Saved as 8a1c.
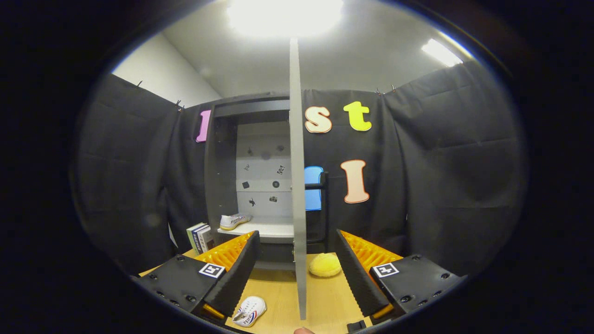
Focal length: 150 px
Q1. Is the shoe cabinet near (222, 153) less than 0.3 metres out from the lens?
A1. No.

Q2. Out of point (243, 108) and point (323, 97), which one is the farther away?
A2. point (323, 97)

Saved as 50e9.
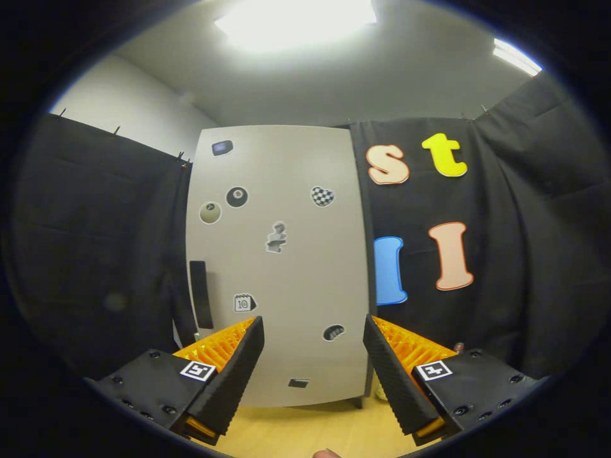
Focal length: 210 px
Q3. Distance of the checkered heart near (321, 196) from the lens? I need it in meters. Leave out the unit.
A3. 0.430

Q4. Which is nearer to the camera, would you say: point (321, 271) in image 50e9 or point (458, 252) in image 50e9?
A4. point (321, 271) in image 50e9

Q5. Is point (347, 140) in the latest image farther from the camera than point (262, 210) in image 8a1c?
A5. No.

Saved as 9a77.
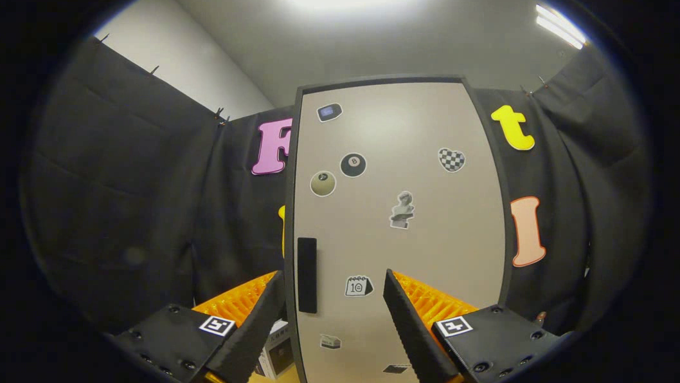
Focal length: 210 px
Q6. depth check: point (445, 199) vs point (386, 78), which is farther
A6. point (386, 78)

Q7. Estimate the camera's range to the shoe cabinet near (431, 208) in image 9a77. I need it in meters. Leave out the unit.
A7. 0.296

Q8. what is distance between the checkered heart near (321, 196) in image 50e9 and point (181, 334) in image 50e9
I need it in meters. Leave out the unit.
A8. 1.029

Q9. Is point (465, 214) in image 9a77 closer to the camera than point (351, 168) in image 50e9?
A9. Yes.

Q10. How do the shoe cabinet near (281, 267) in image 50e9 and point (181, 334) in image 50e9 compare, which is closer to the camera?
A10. shoe cabinet near (281, 267) in image 50e9

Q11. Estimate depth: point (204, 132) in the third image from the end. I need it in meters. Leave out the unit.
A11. 0.869

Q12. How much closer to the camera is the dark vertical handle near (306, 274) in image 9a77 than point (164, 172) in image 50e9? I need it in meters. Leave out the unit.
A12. 0.674

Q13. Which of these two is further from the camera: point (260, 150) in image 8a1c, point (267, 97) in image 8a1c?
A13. point (260, 150) in image 8a1c

